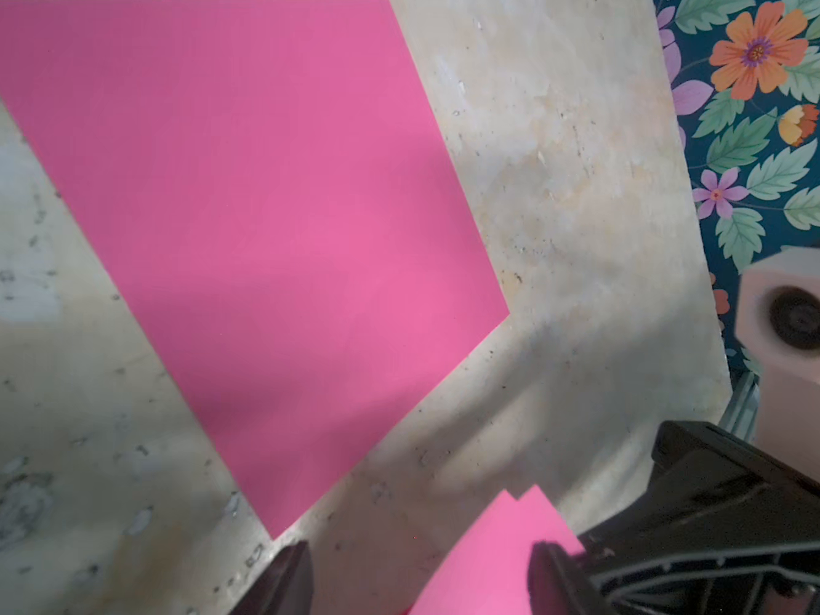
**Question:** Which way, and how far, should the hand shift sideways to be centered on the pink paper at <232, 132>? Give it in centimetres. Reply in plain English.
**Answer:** About 6.1 cm to the left.

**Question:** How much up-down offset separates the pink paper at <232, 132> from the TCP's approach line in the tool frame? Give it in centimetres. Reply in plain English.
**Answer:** Around 8.2 cm up, I think.

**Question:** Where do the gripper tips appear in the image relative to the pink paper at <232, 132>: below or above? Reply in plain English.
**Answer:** The gripper tips appear below the pink paper at <232, 132> in the image.

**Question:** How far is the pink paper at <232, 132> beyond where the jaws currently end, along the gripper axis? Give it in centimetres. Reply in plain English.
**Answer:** Around 7.9 cm forward.

